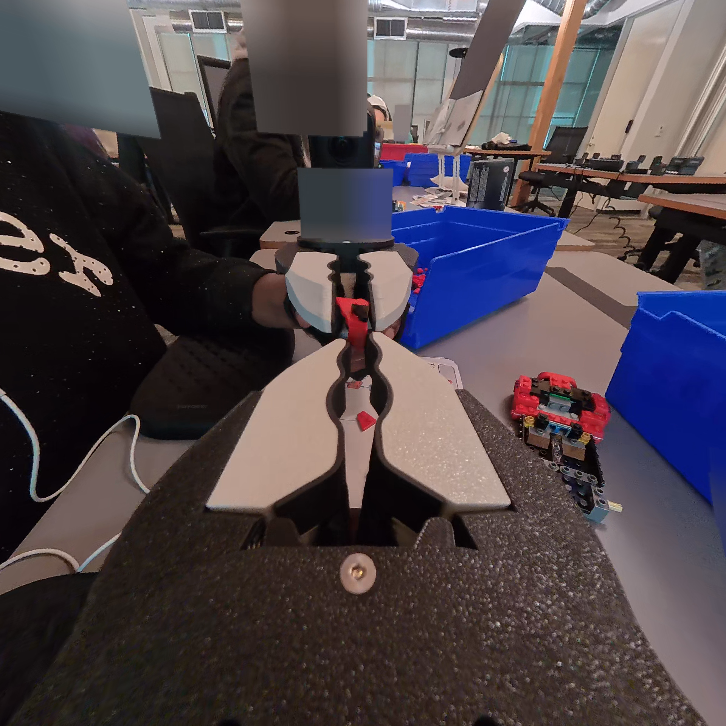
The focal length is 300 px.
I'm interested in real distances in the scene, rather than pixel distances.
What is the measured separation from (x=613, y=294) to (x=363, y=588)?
614mm

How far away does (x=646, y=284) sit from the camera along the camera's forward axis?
0.529 m

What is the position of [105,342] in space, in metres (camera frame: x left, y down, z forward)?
(0.213, -0.017, 0.252)

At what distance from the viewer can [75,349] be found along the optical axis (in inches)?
8.89

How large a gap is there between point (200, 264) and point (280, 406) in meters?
0.318

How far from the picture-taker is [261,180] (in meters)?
0.773

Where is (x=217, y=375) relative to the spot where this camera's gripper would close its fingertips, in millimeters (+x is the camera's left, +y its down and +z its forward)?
(133, 21, 136)

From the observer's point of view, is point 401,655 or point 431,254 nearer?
point 401,655

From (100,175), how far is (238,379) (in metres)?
0.237

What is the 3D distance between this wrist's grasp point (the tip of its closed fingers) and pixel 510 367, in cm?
24.6

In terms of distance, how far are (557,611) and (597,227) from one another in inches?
211.22

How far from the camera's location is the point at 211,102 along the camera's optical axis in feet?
4.131

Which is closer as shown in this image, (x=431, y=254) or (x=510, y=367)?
(x=510, y=367)

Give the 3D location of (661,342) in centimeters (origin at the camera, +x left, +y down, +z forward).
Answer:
(-22.2, -1.5, 22.7)

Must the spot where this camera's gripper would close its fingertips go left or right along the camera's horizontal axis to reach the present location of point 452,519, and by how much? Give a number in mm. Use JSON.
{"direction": "right", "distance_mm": 19}

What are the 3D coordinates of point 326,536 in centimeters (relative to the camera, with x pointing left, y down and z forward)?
(2.2, 10.5, 18.4)

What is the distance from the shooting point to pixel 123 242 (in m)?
0.311

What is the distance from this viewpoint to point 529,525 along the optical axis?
60 millimetres

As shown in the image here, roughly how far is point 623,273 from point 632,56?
645.9cm

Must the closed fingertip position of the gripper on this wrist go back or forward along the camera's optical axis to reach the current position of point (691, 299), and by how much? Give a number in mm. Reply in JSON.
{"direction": "forward", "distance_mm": 101}

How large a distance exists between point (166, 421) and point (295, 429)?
0.691 ft

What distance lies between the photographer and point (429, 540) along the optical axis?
0.057 meters

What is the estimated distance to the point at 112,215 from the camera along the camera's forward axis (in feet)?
0.973

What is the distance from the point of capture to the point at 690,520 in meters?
0.199

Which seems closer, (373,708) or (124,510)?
(373,708)

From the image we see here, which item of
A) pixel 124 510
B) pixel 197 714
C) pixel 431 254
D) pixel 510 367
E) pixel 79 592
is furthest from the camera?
pixel 431 254

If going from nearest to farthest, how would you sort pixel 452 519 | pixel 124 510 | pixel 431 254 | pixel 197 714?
pixel 197 714 < pixel 452 519 < pixel 124 510 < pixel 431 254
